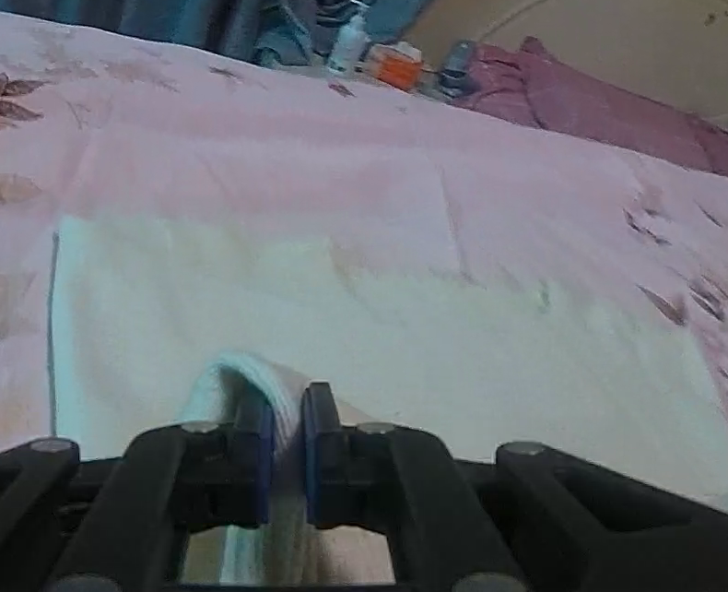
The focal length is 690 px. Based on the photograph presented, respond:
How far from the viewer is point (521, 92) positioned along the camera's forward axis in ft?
5.451

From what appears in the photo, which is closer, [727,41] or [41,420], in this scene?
[41,420]

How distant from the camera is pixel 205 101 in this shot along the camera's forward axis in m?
0.458

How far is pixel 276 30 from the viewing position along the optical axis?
59.83 inches

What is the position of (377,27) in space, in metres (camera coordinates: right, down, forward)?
(0.040, -0.637, 1.551)

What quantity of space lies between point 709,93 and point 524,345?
6.554ft

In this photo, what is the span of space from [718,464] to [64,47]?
0.539m

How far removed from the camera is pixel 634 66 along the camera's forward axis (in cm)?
184.7

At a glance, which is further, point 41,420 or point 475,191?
point 475,191

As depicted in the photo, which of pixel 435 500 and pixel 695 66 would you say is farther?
pixel 695 66

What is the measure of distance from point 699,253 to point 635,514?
0.600 meters

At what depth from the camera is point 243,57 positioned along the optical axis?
1537 mm

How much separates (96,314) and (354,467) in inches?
8.75

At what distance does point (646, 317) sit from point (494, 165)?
0.581ft

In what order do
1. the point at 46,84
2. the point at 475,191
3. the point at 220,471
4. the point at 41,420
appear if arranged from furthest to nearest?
the point at 475,191 → the point at 46,84 → the point at 41,420 → the point at 220,471

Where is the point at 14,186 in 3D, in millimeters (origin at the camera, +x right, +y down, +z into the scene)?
(-185, -56, 328)

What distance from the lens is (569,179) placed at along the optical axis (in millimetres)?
597

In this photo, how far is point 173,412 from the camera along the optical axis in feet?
0.906

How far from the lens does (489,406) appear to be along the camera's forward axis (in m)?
0.352

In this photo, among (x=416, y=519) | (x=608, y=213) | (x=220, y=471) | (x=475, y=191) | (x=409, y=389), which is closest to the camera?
(x=416, y=519)

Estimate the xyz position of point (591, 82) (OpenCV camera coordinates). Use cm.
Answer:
(65.2, -58.4, 179.7)

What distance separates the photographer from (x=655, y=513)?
0.276ft

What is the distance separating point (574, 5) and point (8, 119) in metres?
1.692
